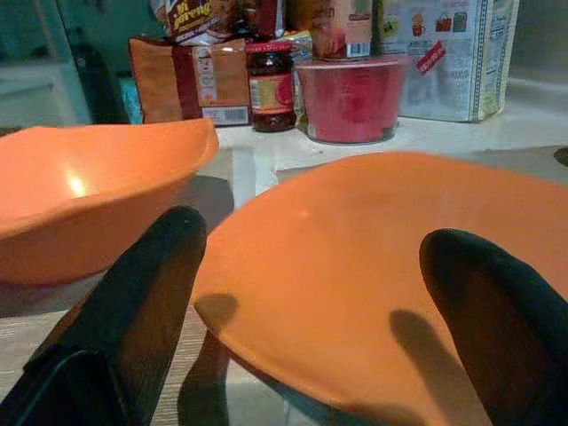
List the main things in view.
There are two black gripper fingers, an orange plate, an orange bowl, a small jar with a lid, a reddish tub and several food packages.
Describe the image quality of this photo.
Somewhat soft and grainy
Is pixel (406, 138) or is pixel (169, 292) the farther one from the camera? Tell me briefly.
Looking at pixel (406, 138) and pixel (169, 292), the one further back is pixel (406, 138).
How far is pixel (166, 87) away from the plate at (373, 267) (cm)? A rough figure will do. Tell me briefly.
As the crow flies, pixel (166, 87) to the plate at (373, 267) is 43 centimetres.
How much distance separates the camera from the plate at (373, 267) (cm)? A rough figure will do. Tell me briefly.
The plate at (373, 267) has a depth from the camera of 18 centimetres.
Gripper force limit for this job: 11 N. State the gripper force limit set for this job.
The gripper force limit is 11 N.
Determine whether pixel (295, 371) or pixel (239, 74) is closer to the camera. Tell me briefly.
Of pixel (295, 371) and pixel (239, 74), the lower depth value goes to pixel (295, 371).
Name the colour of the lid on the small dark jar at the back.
Red
